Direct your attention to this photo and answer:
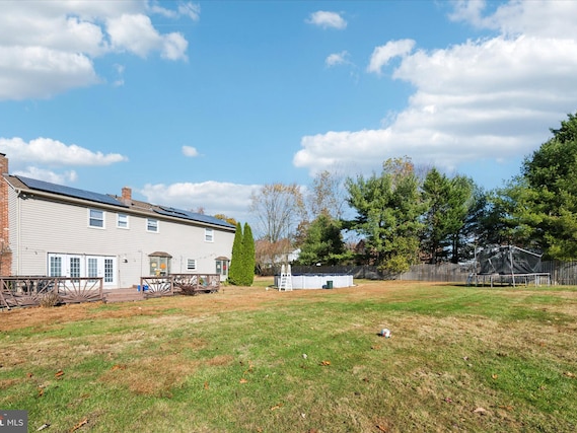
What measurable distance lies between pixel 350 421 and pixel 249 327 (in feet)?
16.1

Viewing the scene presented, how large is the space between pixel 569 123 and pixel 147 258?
3258 cm

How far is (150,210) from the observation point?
76.3 feet

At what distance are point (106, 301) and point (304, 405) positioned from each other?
524 inches

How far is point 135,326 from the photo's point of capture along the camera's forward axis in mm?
8664

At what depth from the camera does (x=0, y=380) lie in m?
4.66

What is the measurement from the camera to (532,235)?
1015 inches

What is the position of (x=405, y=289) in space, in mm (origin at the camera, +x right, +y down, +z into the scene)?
(6495, 4078, 19891)

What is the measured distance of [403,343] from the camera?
21.6 feet

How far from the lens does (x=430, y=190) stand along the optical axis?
34.4m

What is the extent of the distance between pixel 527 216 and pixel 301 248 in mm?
21403

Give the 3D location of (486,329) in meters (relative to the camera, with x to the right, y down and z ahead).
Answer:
(4.24, 2.42, 7.69)

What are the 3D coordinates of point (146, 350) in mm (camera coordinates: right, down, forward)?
(-2508, 2365, 6211)

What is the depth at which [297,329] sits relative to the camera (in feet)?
25.9

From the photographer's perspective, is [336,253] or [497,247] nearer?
[497,247]

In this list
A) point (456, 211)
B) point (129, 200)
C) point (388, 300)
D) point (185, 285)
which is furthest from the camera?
point (456, 211)

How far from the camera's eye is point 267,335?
7.30m

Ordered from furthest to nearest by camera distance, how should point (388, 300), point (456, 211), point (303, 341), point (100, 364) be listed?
point (456, 211) → point (388, 300) → point (303, 341) → point (100, 364)

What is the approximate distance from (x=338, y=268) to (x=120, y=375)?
33.6 metres

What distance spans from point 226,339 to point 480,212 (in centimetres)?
3363

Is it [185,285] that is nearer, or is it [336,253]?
[185,285]

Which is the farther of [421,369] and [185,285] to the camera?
[185,285]

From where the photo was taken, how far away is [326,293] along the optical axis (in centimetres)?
1793
